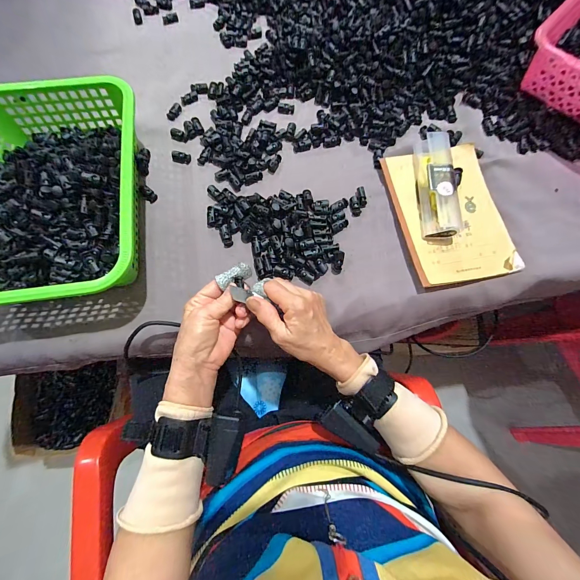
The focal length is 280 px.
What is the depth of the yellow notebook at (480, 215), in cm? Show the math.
Opposite edges: (412, 155), (458, 286)
Physical size ≈ 20.0 cm
Size in the image = √((458 - 412)² + (286 - 155)²) = 139 px
Depth = focal length × physical size / size in the image = 280 × 20.0 / 139 = 40.3 cm
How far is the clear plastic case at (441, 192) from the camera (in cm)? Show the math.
Opposite edges: (433, 131), (444, 238)
Physical size ≈ 15.3 cm
Size in the image = √((444 - 433)² + (238 - 131)²) = 108 px
Depth = focal length × physical size / size in the image = 280 × 15.3 / 108 = 39.7 cm
